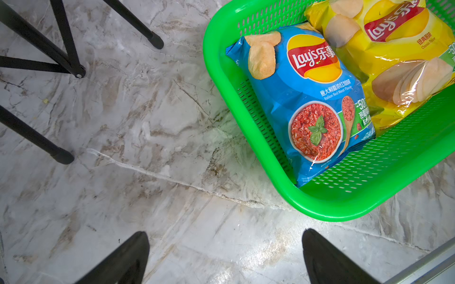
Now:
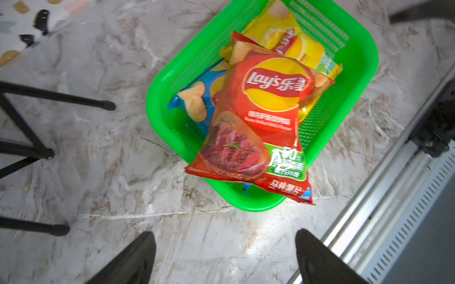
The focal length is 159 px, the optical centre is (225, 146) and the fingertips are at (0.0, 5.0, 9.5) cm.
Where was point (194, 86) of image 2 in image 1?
[268, 33]
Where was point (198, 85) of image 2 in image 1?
[274, 34]
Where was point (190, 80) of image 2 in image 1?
[261, 30]
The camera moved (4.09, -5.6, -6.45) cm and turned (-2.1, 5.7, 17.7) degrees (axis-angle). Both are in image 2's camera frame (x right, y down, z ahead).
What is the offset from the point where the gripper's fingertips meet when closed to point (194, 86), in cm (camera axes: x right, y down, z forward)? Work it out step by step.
Same point in image 1: (268, 33)
Lens distortion: small
With the camera's turn undone = (268, 33) rotated by (2.1, -5.7, -17.7) degrees = (215, 20)
Parallax in y = 20 - 86 = -66 px
Pixels from centre = 20 - 146 = -126 px
Depth = (focal length × move down - pixels from centre × move ahead) / parallax = (159 × (-5.6) - (-126) × (-6.45)) / (-66) = (-890.4 - 812.7) / (-66) = -1703.1 / (-66) = 25.8 cm
Right of the camera ≈ -5.0 cm
Down from the camera ≈ -9.1 cm
From the fingertips = (right, down, depth) - fingertips = (-5.0, -9.1, 25.8) - (0.0, 5.0, 9.5) = (-5.0, -14.1, 16.3) cm
Would closing now pinch that exact spot? no
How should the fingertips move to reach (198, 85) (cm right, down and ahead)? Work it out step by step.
Same point in image 1: (274, 34)
Lens distortion: small
With the camera's turn undone = (274, 34) rotated by (2.1, -5.7, -17.7) degrees = (221, 19)
Parallax in y = 19 - 85 = -66 px
Pixels from centre = 19 - 146 = -127 px
Depth = (focal length × move down - pixels from centre × move ahead) / parallax = (159 × (-5.6) - (-127) × (-6.45)) / (-66) = (-890.4 - 819.15) / (-66) = -1709.55 / (-66) = 25.9 cm
Right of the camera ≈ -4.3 cm
Down from the camera ≈ -9.3 cm
From the fingertips = (right, down, depth) - fingertips = (-4.3, -9.3, 25.9) - (0.0, 5.0, 9.5) = (-4.3, -14.3, 16.4) cm
Would closing now pinch that exact spot? no
